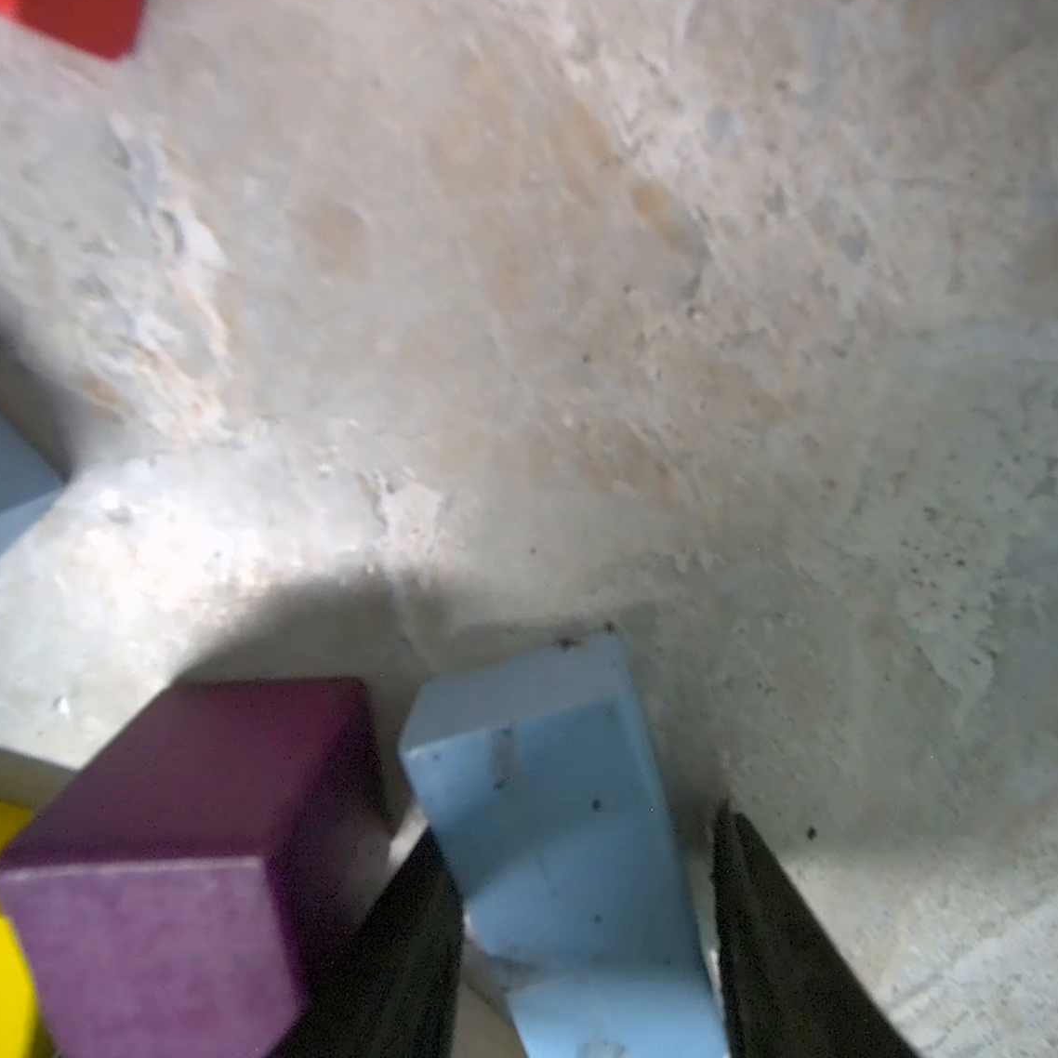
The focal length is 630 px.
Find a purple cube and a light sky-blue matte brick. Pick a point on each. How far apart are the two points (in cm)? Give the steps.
Purple cube: at (190, 885), depth ≈ 6.2 cm
Light sky-blue matte brick: at (524, 749), depth ≈ 7.6 cm
Difference across the image ≈ 3.3 cm
Depth difference = 7.6 − 6.2 = 1.4 cm
Straight-line distance = √(difference across the image² + depth difference²) = √(3.3² + 1.4²) = 3.6 cm
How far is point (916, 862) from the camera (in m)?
0.10
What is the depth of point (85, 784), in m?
0.07
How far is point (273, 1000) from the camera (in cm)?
6.7
